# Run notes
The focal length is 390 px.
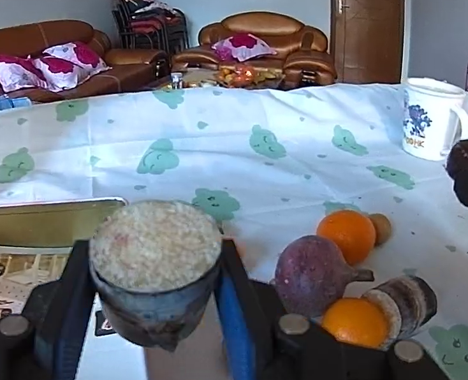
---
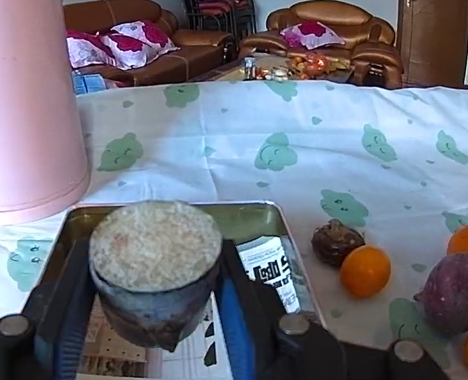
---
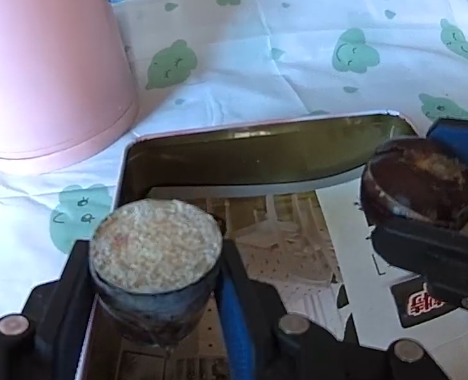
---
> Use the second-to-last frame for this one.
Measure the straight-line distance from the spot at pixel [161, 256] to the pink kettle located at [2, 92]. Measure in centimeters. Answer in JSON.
{"result_cm": 25.2}
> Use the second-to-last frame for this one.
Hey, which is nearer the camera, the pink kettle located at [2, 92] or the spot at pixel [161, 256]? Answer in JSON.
{"result": "spot at pixel [161, 256]"}
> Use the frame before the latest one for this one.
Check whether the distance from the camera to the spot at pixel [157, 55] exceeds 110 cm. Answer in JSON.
{"result": true}
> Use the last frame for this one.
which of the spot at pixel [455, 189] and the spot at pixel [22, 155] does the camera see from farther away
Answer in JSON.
{"result": "spot at pixel [22, 155]"}
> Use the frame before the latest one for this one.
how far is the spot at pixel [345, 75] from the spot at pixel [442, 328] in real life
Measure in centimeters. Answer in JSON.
{"result_cm": 226.8}
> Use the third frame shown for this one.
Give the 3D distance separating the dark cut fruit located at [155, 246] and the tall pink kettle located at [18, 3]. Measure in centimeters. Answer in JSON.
{"result_cm": 18.4}
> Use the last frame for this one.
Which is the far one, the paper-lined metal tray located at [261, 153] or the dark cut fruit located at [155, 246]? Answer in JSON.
{"result": "paper-lined metal tray"}
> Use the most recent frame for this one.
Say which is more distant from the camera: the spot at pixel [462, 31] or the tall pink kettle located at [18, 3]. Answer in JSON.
{"result": "spot at pixel [462, 31]"}
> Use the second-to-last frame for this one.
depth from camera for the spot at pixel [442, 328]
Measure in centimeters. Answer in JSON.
{"result_cm": 21.5}
